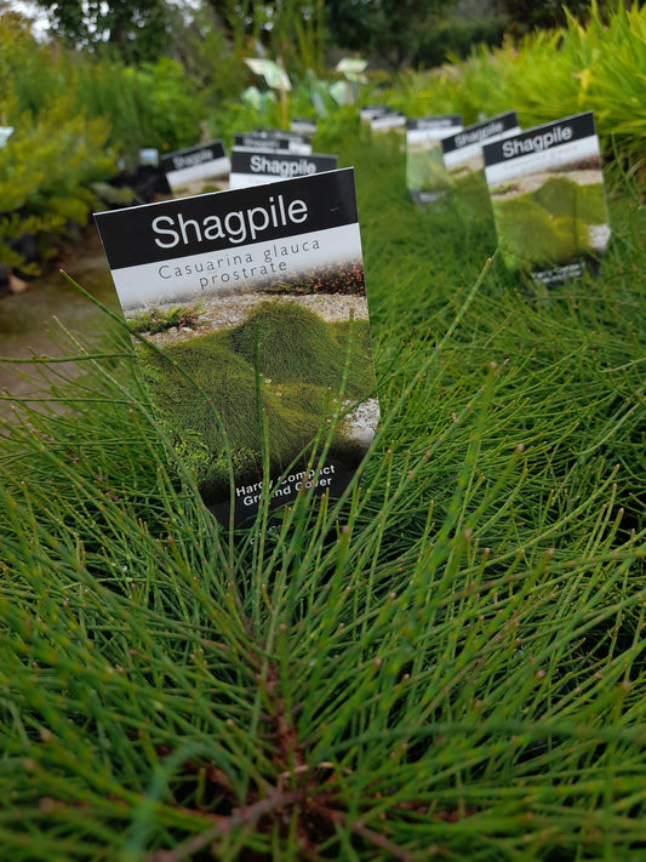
The black and white plant tag at (253, 334) has a width of 79 mm.
Between the black and white plant tag at (253, 334) and the blurred plant tag at (274, 165), the lens is nearest to the black and white plant tag.
